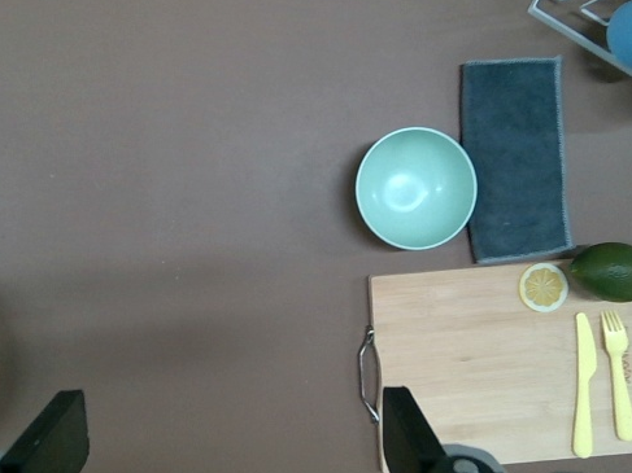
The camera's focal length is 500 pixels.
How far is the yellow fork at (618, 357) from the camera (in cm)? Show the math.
Actual size: about 15.5 cm
Edge pixels: (612, 311), (629, 440)
Apparent size = sqrt((629 - 612)^2 + (440 - 311)^2) = 130 px
Depth = focal length * actual size / apparent size = 500 * 15.5 / 130 = 59.6 cm
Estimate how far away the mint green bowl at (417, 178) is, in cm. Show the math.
Actual size: about 13.5 cm
Edge pixels: (416, 127), (416, 249)
Apparent size = 249 - 127 = 122 px
Depth = focal length * actual size / apparent size = 500 * 13.5 / 122 = 55.3 cm
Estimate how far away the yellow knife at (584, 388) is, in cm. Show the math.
Actual size: about 16.8 cm
Edge pixels: (583, 456), (586, 315)
Apparent size = sqrt((586 - 583)^2 + (456 - 315)^2) = 141 px
Depth = focal length * actual size / apparent size = 500 * 16.8 / 141 = 59.6 cm
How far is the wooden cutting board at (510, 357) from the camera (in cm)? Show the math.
Actual size: about 23.3 cm
Edge pixels: (503, 266), (519, 461)
Apparent size = sqrt((519 - 503)^2 + (461 - 266)^2) = 196 px
Depth = focal length * actual size / apparent size = 500 * 23.3 / 196 = 59.4 cm
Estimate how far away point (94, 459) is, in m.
0.585
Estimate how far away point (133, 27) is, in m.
0.581
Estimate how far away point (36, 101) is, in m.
0.579
